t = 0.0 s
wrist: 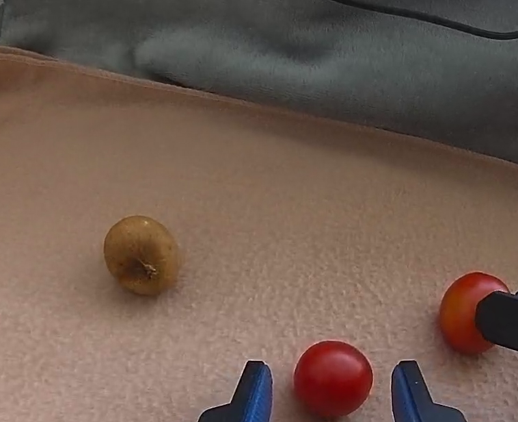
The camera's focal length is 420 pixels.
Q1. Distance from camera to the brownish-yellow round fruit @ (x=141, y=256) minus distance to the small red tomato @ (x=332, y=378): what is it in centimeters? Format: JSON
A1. {"answer_cm": 2.0}

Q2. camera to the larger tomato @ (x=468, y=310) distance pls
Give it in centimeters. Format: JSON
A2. {"answer_cm": 14.2}

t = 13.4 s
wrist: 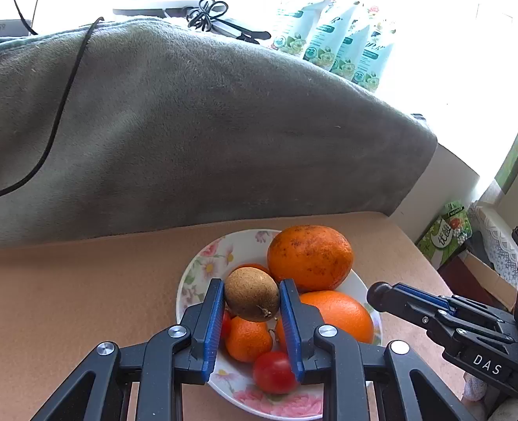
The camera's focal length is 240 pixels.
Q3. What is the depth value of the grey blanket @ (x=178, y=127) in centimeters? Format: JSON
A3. {"answer_cm": 15.4}

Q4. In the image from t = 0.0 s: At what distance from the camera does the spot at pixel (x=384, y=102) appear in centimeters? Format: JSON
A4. {"answer_cm": 22.4}

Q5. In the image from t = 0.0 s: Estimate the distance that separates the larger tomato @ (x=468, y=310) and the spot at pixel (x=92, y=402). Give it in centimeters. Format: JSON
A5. {"answer_cm": 13.8}

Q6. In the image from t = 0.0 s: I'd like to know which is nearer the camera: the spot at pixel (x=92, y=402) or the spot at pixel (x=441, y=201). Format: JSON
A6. {"answer": "spot at pixel (x=92, y=402)"}

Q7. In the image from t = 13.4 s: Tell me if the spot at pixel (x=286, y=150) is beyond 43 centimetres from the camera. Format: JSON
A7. {"answer": false}

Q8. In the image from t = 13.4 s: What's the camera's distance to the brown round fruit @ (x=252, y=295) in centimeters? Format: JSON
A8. {"answer_cm": 10.5}

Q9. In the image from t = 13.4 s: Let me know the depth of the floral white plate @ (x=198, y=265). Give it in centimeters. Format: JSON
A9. {"answer_cm": 18.7}

